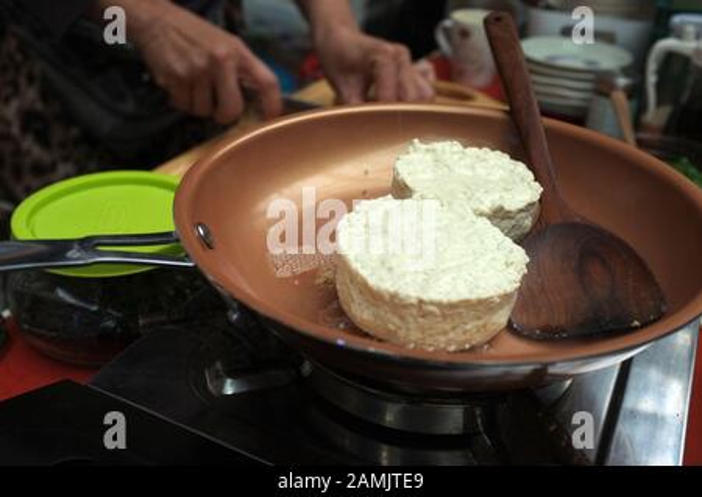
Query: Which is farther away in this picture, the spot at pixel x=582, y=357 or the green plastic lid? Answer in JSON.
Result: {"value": "green plastic lid"}
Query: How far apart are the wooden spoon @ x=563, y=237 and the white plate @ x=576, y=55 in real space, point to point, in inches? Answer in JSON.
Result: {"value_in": 20.9}
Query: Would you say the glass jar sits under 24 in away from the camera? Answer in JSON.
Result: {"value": false}
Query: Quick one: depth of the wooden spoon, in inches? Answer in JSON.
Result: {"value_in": 33.1}
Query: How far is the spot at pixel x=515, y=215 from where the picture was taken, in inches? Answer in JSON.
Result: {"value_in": 33.2}
